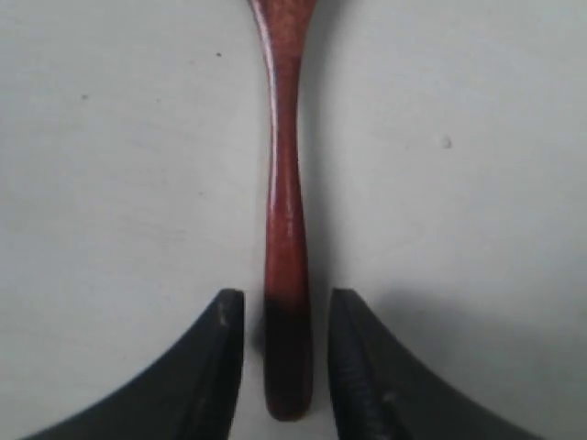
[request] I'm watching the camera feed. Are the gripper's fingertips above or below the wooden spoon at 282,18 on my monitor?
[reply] Below.
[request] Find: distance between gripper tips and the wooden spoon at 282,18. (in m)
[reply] Around 0.081 metres.
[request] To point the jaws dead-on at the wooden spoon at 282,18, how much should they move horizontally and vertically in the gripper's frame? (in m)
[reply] 0.002 metres to the left, 0.075 metres up.
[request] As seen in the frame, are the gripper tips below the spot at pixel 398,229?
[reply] Yes.
